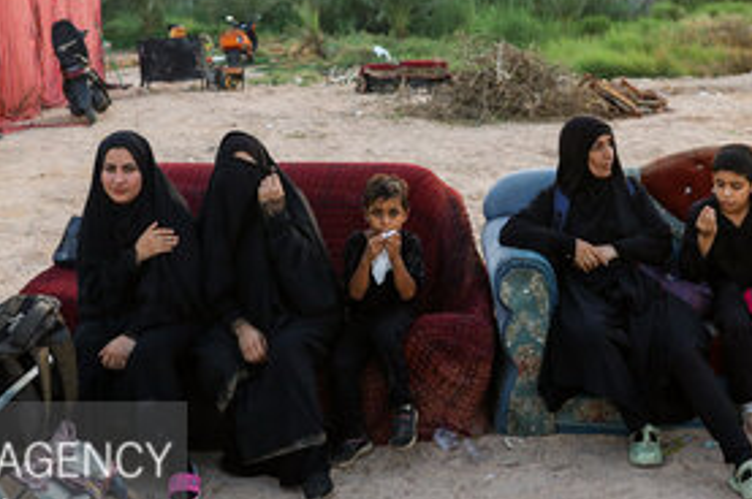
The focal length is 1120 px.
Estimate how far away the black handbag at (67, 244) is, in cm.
477.3
